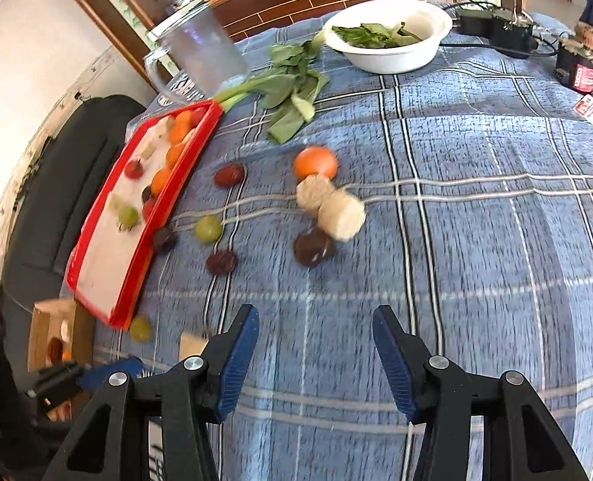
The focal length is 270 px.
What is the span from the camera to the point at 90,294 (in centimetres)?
30.0

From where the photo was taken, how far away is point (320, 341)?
0.165 metres

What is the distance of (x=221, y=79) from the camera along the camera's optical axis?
31.4 cm

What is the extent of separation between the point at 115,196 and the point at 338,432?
375 mm

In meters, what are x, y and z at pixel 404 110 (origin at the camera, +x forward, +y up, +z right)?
(0.208, 0.117, 0.095)

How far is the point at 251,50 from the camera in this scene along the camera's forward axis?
1.343 ft

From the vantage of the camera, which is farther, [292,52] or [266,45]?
[266,45]

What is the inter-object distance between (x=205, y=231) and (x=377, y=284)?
150 mm

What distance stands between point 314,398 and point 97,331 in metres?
0.293

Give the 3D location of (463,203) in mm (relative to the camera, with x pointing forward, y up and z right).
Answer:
(164, 26, 117)

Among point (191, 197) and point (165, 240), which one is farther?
point (191, 197)

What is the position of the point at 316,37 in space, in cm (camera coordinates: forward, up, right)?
(23.9, 22.6, 1.9)

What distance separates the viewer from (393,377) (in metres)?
0.084

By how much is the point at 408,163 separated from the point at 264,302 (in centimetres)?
15.2

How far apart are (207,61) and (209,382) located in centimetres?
36.3

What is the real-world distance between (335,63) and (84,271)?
0.474m

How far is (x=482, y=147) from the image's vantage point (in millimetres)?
173

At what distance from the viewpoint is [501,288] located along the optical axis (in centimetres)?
13.0

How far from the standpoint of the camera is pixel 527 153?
6.07 inches

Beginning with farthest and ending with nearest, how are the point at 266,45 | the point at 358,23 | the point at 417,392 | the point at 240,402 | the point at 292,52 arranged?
the point at 266,45
the point at 292,52
the point at 358,23
the point at 240,402
the point at 417,392

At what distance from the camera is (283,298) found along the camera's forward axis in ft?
0.617

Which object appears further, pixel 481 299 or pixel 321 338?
pixel 321 338

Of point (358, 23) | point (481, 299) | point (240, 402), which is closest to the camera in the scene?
point (481, 299)
